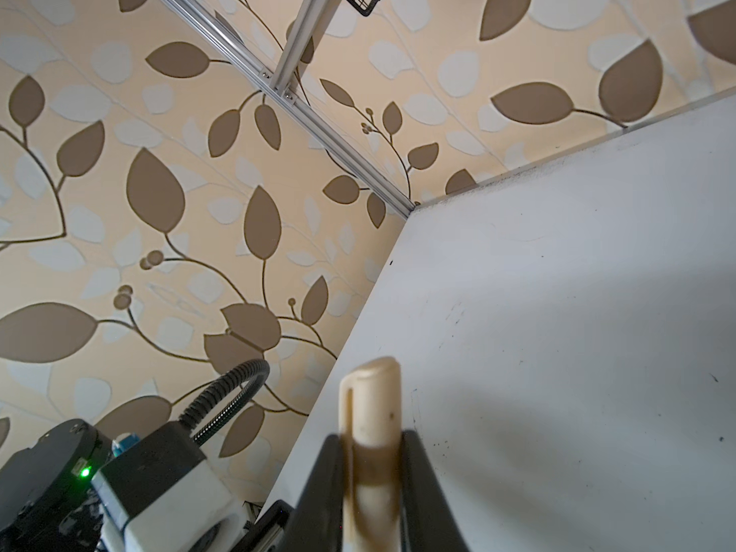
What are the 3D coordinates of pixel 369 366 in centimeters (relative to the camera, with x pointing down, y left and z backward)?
(2.2, -0.1, -8.9)

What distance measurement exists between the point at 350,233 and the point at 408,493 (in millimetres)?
799

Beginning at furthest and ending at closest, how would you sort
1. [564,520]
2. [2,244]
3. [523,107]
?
[2,244] > [523,107] > [564,520]

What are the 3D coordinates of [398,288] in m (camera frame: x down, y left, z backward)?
(0.022, -0.063, -0.695)

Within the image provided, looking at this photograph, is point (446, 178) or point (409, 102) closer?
point (409, 102)

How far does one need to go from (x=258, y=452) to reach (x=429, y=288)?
0.494 meters

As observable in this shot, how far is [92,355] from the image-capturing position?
611 millimetres

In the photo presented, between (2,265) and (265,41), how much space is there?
0.594m

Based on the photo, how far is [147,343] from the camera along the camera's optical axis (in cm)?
64.9

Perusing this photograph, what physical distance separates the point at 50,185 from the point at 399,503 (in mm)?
781

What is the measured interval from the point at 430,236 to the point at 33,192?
2.357ft

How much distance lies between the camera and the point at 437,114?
605 millimetres

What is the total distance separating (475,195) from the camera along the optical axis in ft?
2.124

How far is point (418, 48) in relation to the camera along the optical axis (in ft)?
1.689

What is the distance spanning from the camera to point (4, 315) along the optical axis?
560mm

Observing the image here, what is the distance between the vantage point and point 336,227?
33.00 inches

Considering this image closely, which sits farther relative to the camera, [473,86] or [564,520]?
[473,86]

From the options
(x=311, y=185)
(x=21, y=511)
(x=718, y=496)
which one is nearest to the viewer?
(x=21, y=511)

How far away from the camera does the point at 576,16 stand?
0.382 metres

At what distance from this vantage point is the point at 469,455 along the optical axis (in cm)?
37.3

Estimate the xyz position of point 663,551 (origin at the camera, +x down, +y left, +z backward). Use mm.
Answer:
(167, -191, -226)

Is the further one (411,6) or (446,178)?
(446,178)

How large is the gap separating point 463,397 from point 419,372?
98 mm
